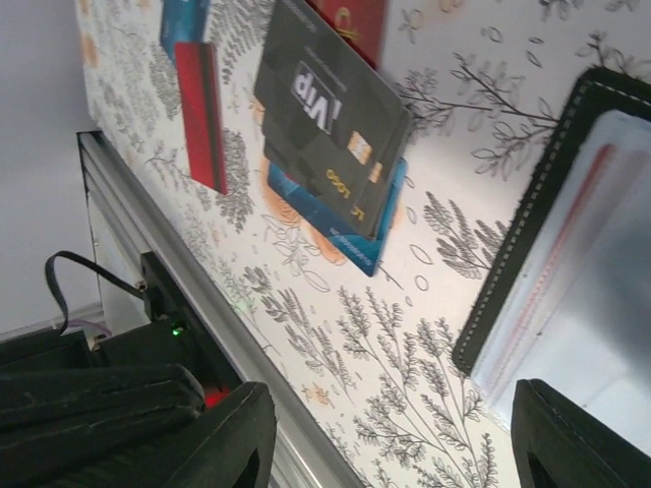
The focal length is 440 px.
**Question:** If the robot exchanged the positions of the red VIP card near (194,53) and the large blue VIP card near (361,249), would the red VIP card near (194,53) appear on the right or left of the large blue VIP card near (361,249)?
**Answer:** right

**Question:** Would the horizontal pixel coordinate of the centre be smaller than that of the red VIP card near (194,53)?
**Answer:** no

